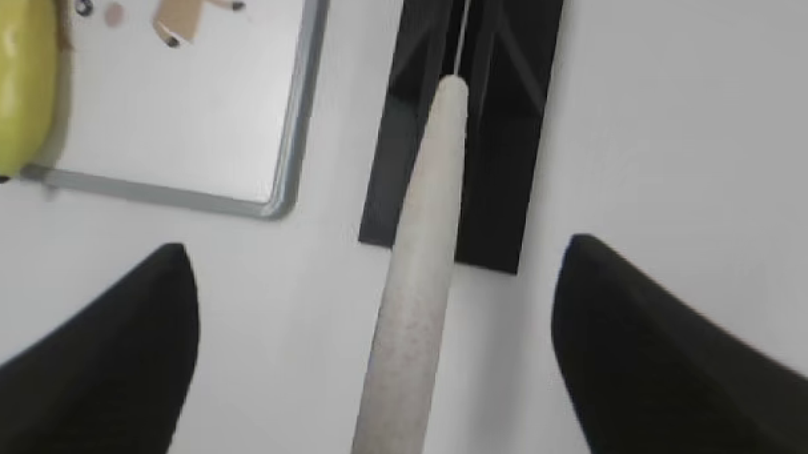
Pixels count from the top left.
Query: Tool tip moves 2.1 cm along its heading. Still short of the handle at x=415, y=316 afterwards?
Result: Yes
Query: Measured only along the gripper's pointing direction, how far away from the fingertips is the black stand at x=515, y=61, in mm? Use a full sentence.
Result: For the fingertips to be even with the black stand at x=515, y=61, the arm must advance 148 mm.
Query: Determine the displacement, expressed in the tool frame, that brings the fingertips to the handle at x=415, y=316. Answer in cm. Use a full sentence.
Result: The fingertips will meet the handle at x=415, y=316 after a gripper-frame move of 1 cm right, 4 cm down and 4 cm forward.
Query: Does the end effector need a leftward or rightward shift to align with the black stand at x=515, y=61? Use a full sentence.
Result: Measured against the claw, the black stand at x=515, y=61 lies right.
